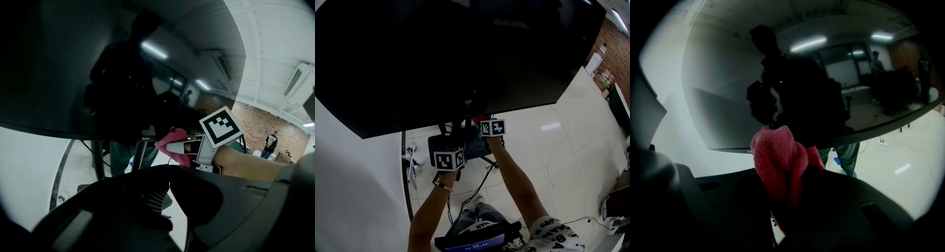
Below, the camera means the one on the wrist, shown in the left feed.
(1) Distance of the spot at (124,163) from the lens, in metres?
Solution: Depth: 0.771 m.
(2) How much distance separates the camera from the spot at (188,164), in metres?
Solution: Maybe 0.191 m.
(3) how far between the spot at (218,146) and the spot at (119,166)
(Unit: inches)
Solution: roughly 35.3 in
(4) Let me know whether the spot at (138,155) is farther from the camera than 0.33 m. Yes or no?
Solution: Yes.
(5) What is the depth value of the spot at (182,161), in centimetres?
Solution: Around 19.8 cm.
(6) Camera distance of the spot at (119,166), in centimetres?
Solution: 77.2 cm.
